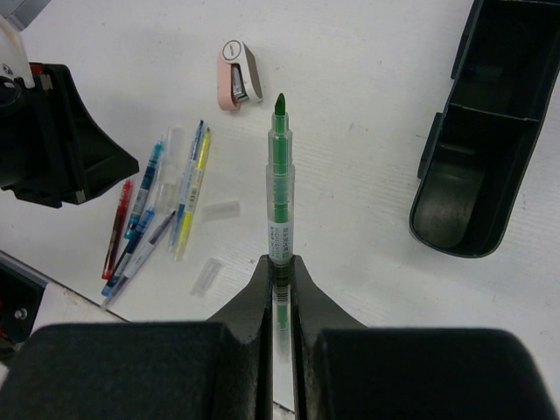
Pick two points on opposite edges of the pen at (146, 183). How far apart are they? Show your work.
Physical size: about 11.5 cm
Endpoints: (128, 238), (161, 141)
Size in the image = sqrt((161 - 128)^2 + (238 - 141)^2) = 102 px
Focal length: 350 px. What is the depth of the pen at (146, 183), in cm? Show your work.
Depth = focal length * physical size / size in the image = 350 * 11.5 / 102 = 39.5 cm
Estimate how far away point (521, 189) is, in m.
0.27
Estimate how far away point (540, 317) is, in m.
0.26
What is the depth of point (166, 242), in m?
0.38
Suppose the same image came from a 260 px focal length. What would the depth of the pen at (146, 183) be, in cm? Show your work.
Depth = focal length * physical size / size in the image = 260 * 11.5 / 102 = 29.3 cm
